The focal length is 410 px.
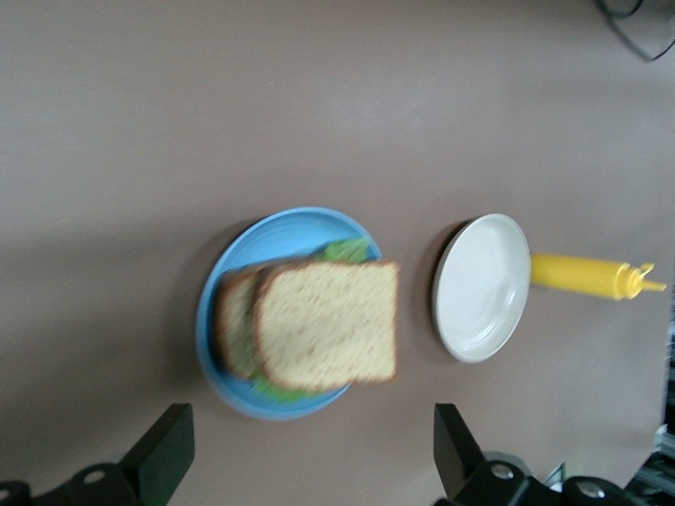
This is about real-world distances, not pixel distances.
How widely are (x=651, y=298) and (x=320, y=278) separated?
3.340 feet

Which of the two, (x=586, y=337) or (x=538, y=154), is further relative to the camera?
(x=586, y=337)

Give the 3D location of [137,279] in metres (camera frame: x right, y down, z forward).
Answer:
(-0.159, 0.017, 0.318)

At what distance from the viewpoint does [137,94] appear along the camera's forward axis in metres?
0.300

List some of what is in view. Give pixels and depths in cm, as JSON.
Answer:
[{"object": "blue plate", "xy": [276, 238], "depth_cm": 37.7}, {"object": "sandwich", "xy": [328, 322], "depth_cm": 35.6}]

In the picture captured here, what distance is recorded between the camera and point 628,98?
778 millimetres

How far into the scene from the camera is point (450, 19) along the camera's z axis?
0.476 m

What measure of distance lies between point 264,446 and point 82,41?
37.3cm

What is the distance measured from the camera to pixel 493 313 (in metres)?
0.592

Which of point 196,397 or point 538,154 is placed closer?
point 196,397

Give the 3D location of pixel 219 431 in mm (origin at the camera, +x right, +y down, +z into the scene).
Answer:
(-112, 161, 375)

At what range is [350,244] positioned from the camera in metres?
0.410

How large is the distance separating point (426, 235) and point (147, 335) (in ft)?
1.067

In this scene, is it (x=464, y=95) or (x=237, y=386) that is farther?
(x=464, y=95)

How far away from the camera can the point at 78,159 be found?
28.4 centimetres

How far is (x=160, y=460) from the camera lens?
12.2 centimetres

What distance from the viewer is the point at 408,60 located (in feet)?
1.466

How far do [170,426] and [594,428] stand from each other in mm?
1029
